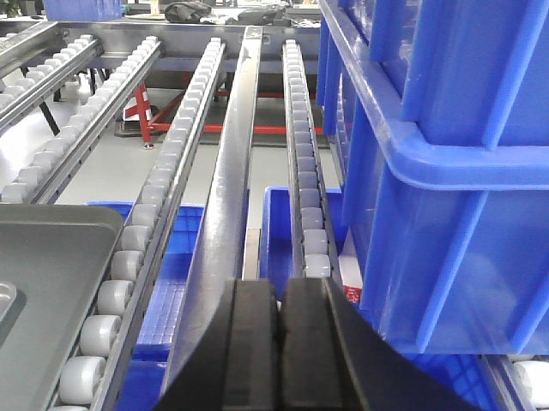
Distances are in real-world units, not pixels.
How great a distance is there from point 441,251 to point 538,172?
0.071 metres

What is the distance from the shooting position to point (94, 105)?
69.1 centimetres

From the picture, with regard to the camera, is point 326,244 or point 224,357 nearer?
point 224,357

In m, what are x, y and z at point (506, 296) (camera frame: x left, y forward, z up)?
(-0.143, 0.262, -0.065)

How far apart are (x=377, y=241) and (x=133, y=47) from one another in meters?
0.916

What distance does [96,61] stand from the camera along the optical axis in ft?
3.258

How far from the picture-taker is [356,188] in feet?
1.278

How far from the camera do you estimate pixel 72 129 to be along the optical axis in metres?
0.610

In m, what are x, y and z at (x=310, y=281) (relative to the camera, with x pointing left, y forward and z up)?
(-0.009, 0.109, -0.023)

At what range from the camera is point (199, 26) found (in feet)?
3.221

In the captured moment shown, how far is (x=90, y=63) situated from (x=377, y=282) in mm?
909

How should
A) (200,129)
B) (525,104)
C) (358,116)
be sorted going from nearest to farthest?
(525,104), (358,116), (200,129)

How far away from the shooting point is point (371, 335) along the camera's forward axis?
8.5cm

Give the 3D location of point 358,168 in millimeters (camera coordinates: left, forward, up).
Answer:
(-74, 373, 20)

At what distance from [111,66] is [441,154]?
985 mm

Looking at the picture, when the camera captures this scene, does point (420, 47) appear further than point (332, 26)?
No

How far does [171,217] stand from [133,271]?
102 millimetres

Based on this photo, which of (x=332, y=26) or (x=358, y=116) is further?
(x=332, y=26)

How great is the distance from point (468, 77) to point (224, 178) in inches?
12.69

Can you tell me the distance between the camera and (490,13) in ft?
0.571

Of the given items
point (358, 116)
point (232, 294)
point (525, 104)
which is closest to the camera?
point (232, 294)

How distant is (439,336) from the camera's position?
28.3 cm

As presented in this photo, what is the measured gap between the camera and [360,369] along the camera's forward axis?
73 millimetres
